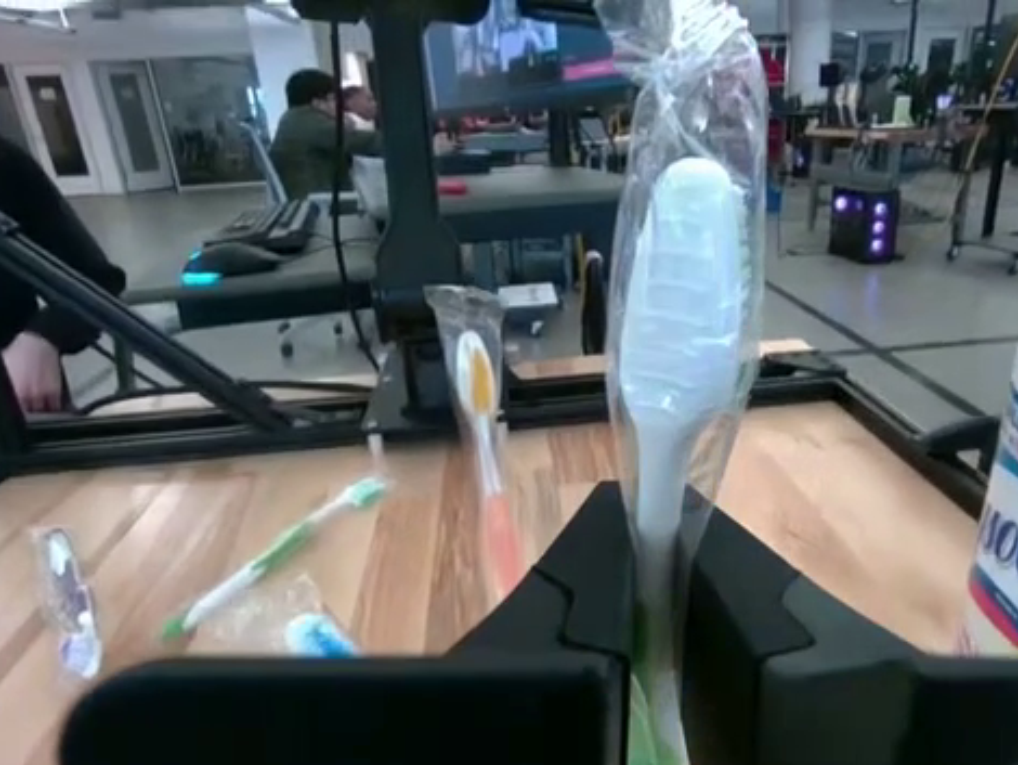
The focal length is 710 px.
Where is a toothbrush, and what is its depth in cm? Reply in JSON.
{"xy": [364, 490], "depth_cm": 52.5}
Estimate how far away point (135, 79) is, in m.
4.418
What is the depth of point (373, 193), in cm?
124.5
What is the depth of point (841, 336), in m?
3.573
